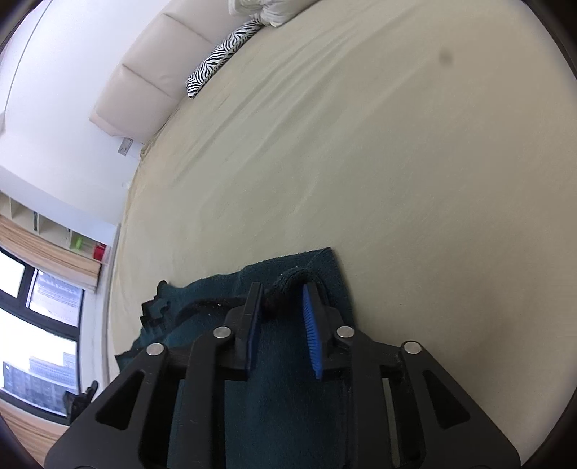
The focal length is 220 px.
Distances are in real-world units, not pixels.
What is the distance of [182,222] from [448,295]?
1.295 feet

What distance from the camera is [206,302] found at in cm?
20.8

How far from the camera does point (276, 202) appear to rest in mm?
216

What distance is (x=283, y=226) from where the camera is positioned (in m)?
0.20

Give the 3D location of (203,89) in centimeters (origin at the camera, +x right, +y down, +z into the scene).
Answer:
(-39.9, -70.8, 87.1)

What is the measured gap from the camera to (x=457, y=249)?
0.10 meters

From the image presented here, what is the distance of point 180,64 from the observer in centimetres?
101.4

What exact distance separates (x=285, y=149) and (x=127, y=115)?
171.9 cm

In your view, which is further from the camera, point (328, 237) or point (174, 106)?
point (174, 106)

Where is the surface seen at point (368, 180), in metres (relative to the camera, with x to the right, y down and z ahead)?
(0.060, -0.040, 0.153)

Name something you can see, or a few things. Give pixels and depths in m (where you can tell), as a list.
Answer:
- window [35,342]
- bedsheet [343,162]: 0.175 m
- garment [289,379]: 0.131 m

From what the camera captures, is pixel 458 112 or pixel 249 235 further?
pixel 249 235

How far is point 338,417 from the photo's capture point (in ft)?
0.34

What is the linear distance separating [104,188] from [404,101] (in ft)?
7.59

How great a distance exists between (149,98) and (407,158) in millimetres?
1708

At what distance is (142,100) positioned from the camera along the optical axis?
114.0 cm

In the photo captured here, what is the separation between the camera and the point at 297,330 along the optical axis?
0.14 m

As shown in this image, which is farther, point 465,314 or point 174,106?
point 174,106
